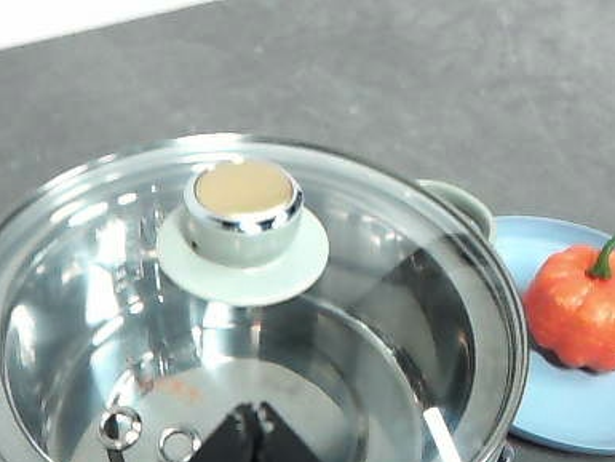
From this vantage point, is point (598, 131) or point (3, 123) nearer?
point (3, 123)

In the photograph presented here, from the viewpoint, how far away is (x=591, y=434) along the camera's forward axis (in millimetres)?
435

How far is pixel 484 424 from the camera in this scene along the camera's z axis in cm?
27.8

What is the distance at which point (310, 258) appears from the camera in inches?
10.81

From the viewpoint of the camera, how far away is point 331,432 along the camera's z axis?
13.85 inches

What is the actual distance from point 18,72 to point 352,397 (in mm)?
521

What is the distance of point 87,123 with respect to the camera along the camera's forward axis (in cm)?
64.7

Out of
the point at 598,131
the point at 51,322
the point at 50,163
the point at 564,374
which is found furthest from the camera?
the point at 598,131

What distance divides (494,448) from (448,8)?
0.698m

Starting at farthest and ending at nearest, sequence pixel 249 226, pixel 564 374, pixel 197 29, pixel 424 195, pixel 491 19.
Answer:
pixel 491 19 → pixel 197 29 → pixel 564 374 → pixel 424 195 → pixel 249 226

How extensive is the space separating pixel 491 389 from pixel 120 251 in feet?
0.639

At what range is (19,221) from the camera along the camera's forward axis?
338mm

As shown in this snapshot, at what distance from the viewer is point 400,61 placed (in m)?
0.771

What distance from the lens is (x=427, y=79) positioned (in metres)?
0.748

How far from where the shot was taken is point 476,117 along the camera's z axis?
2.289 ft

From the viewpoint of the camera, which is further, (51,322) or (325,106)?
(325,106)

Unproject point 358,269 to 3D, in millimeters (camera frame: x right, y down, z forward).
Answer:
(26, 19, 367)

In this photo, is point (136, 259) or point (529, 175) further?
point (529, 175)

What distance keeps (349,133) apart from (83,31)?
324 mm

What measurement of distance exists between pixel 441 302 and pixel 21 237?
20.0 centimetres

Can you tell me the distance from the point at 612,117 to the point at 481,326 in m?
0.468

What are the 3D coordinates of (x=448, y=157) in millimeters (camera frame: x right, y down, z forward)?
(121, -63, 646)

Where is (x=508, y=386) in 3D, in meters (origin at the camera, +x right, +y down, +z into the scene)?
(0.079, 0.061, 0.290)
